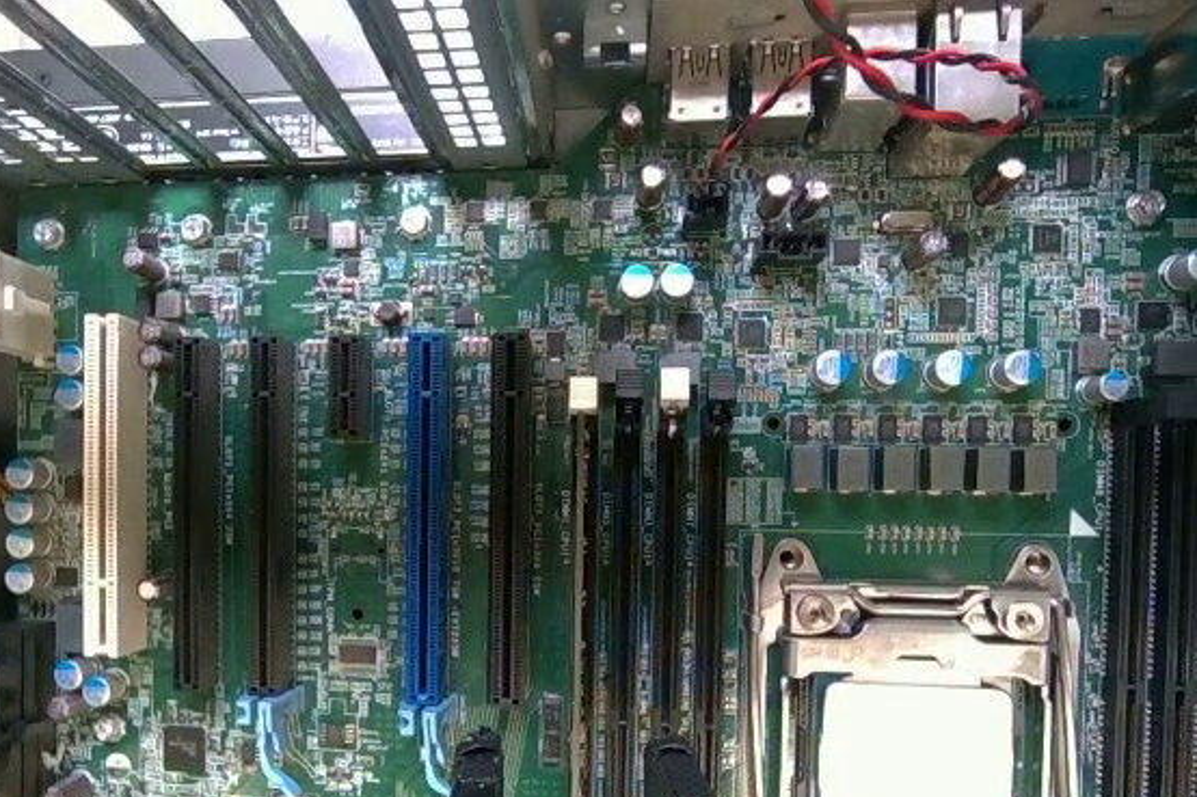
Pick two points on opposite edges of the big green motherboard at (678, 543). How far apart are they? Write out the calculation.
True span: about 26.4 cm
Edges: (62, 634), (1109, 480)
Apparent span = sqrt((1109 - 62)^2 + (634 - 480)^2) = 1058 px
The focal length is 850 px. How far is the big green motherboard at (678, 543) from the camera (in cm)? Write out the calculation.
Depth = focal length * true span / apparent span = 850 * 26.4 / 1058 = 21.2 cm
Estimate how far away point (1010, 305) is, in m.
0.20
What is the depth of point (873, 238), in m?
0.20
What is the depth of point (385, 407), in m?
0.22
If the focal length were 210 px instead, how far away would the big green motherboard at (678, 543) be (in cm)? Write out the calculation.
Depth = focal length * true span / apparent span = 210 * 26.4 / 1058 = 5.2 cm
